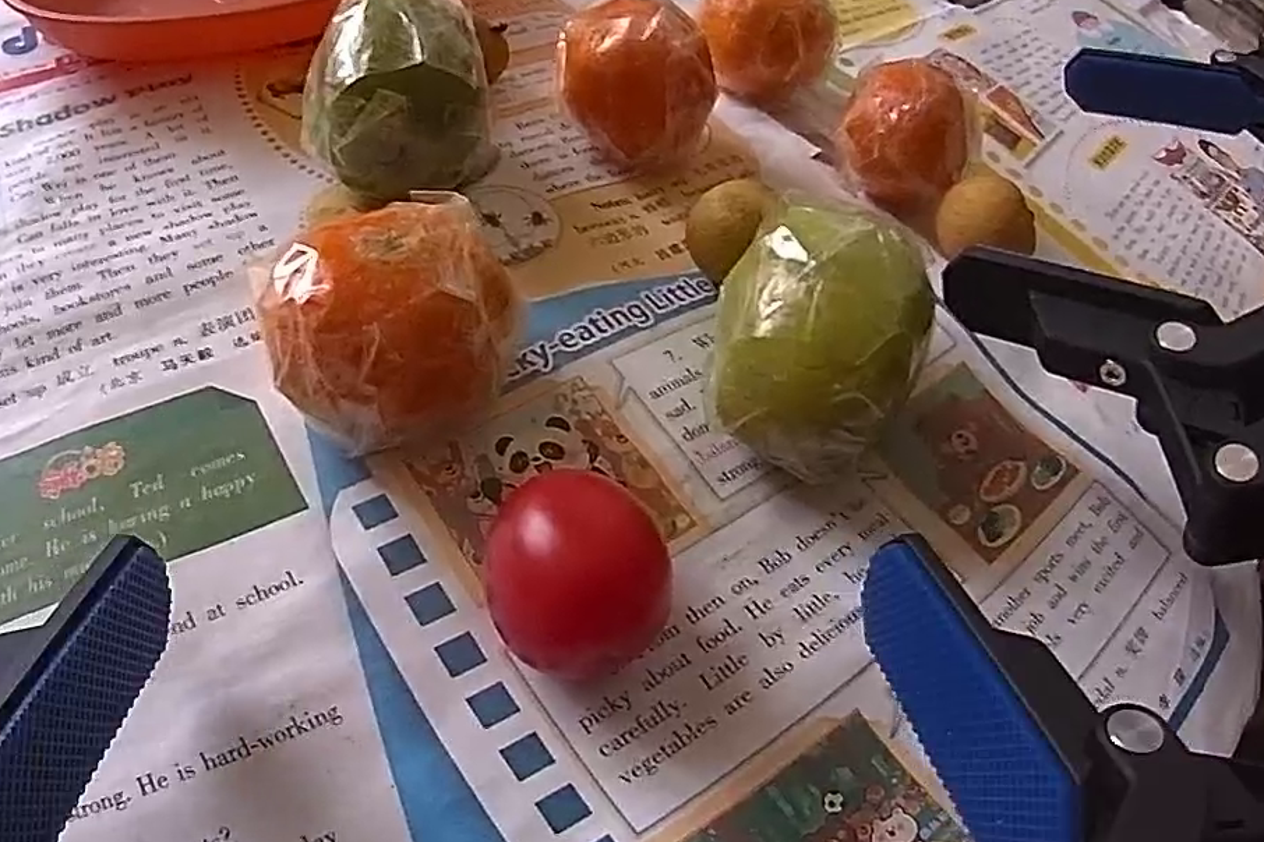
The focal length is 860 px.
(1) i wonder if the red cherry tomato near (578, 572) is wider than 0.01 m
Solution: Yes.
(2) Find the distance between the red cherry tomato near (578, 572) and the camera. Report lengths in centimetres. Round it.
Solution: 11
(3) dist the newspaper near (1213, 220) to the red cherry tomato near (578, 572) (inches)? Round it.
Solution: 11
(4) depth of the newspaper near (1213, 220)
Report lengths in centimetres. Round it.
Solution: 23
